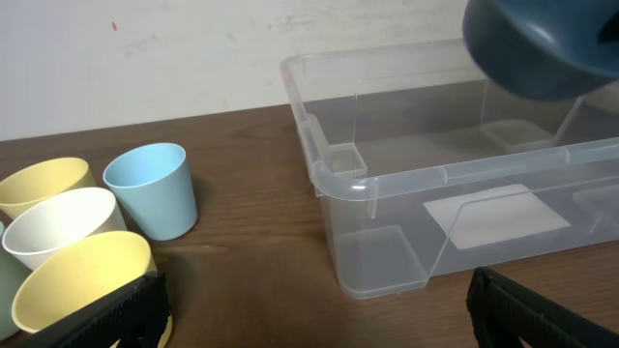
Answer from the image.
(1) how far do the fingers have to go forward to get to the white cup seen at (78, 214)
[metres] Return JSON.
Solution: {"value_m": 0.167}
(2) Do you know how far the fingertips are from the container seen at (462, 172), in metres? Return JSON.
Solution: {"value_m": 0.134}
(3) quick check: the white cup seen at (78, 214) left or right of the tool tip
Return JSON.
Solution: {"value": "left"}
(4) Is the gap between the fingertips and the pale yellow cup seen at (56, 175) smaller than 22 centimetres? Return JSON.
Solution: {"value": false}
